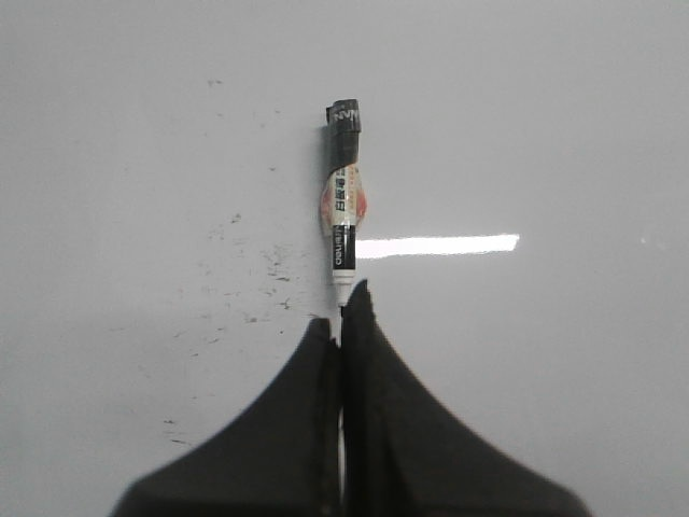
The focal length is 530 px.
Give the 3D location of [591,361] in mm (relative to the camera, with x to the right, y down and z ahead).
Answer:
(162, 83, 350)

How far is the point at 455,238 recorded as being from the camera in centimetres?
35.4

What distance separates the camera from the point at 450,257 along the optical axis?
13.88 inches

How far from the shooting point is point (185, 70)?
35.5cm

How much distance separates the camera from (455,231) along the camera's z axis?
0.35 meters

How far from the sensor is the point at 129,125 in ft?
1.15

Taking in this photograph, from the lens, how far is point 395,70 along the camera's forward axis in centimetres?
36.2

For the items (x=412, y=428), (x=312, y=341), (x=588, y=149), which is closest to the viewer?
(x=412, y=428)

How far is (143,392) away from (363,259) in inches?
6.38

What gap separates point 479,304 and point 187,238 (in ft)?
0.65

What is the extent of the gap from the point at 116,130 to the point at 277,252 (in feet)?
0.43

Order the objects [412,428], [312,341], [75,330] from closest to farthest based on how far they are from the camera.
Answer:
[412,428]
[312,341]
[75,330]

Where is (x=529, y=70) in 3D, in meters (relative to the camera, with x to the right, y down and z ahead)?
(0.127, -0.113, 0.367)

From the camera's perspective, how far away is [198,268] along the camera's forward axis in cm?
34.3

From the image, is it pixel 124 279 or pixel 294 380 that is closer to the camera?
pixel 294 380

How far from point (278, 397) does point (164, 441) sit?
0.28 m

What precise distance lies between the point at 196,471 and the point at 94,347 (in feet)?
1.02

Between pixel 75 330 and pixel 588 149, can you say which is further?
pixel 588 149

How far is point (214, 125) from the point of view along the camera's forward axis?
353 mm

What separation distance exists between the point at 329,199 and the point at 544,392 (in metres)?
0.19

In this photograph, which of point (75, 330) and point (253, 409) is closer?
point (253, 409)

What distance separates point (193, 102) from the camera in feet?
1.16

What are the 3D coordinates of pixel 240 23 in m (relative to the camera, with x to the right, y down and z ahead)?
(-0.071, -0.143, 0.359)
